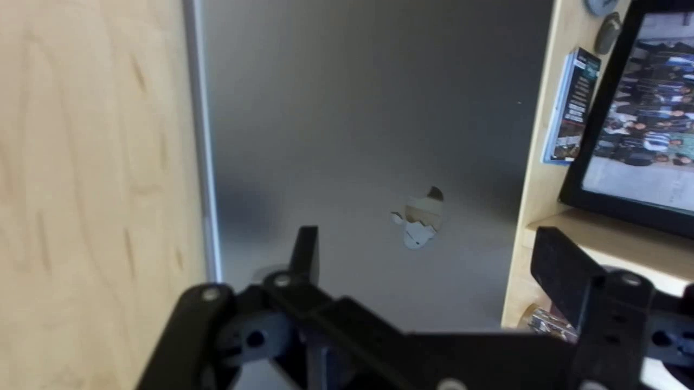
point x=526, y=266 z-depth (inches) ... 13.9
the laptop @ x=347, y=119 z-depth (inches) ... 7.6
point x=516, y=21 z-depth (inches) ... 10.1
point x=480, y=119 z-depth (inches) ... 10.2
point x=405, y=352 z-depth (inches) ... 3.1
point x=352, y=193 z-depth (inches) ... 8.2
